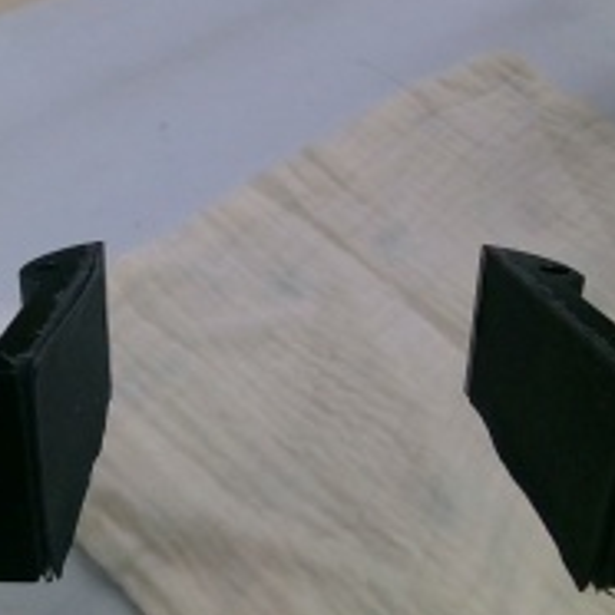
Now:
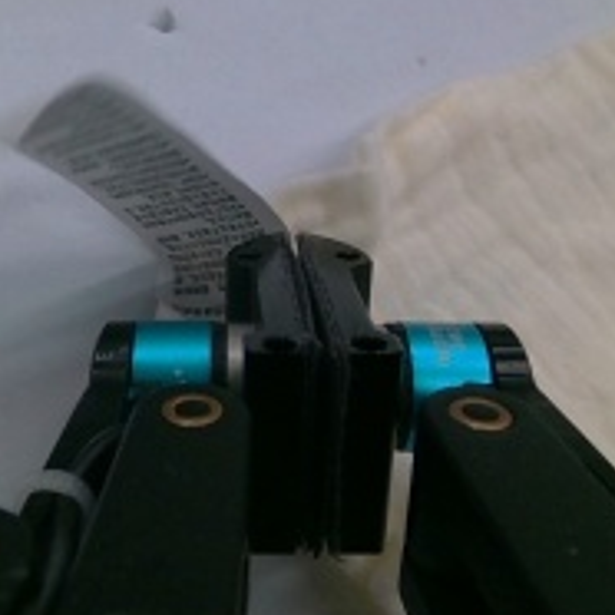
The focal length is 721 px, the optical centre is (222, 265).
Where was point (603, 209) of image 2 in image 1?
[224, 306]
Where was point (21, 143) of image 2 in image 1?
out of view
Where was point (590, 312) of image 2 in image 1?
[216, 363]
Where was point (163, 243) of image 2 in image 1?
out of view
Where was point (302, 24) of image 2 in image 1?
[47, 224]
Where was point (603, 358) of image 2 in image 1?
[223, 386]
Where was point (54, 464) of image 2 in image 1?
on the gripper
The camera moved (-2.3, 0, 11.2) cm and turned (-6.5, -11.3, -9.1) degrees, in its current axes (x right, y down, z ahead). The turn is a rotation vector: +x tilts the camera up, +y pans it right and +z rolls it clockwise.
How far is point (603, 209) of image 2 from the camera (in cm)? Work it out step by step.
Match in image 1: (224, 306)
Lens distortion: small
With the camera's turn undone = (224, 306) rotated by (6.5, 11.3, 9.1) degrees = (368, 235)
Shift in x = 368 − 603 = -235 px
Pixels from centre = 368 − 222 = 146 px
Depth = (focal length × move right − pixels from centre × move ahead) / shift = (721 × (-2.3) − 146 × 11.2) / (-235) = (-1658.3 − 1635.2) / (-235) = -3293.5 / (-235) = 14.0 cm
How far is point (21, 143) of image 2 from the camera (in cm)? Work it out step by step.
Match in image 1: out of view, so can't triangulate
Depth by eye ≈ 12.7 cm
